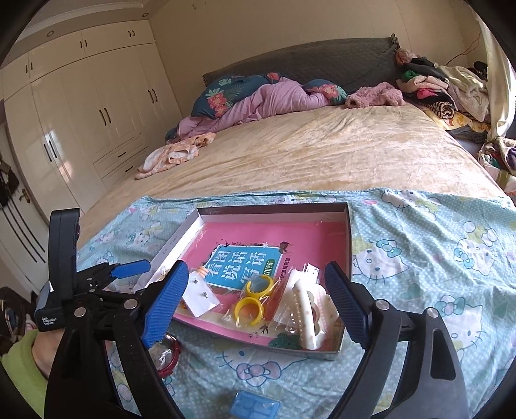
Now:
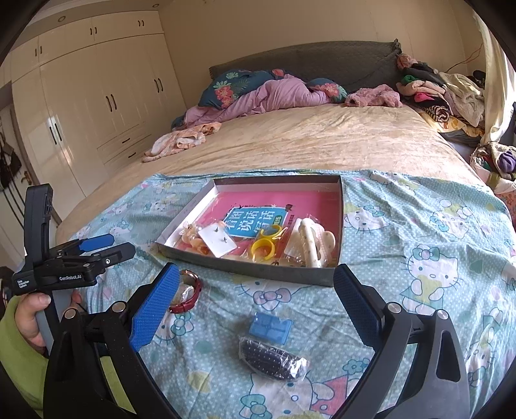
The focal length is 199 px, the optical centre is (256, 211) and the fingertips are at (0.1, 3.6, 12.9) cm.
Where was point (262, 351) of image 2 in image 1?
out of view
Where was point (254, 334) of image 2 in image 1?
[236, 415]
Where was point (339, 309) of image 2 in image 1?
[338, 388]
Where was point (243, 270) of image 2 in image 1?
[224, 339]
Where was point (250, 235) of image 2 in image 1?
[235, 286]
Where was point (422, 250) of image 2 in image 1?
[446, 304]
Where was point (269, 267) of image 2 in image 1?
[255, 336]
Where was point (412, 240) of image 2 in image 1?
[435, 290]
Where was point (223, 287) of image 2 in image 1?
[203, 356]
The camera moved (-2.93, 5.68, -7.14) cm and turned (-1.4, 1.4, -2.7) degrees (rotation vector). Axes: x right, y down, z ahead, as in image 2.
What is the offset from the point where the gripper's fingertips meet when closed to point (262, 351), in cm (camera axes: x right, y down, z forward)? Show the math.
Match in image 1: out of view, so can't triangulate
Depth by eye ≈ 16.6 cm
Right of the camera ≈ 0.6 cm
Down from the camera ≈ 14.2 cm
Offset = (right, down, depth) - fingertips = (0.6, 14.2, 16.6) - (0.1, 3.6, 12.9) = (0.5, 10.6, 3.7) cm
Is that point where the fingertips would close? no
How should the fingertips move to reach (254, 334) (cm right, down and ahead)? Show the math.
Match in image 1: (236, 415)
Lens distortion: too large to triangulate
Depth by eye ≈ 18.7 cm
Right of the camera ≈ -0.2 cm
Down from the camera ≈ 13.4 cm
Offset = (right, down, depth) - fingertips = (-0.2, 13.4, 18.7) - (0.1, 3.6, 12.9) = (-0.3, 9.8, 5.8) cm
Is that point where the fingertips would close? no
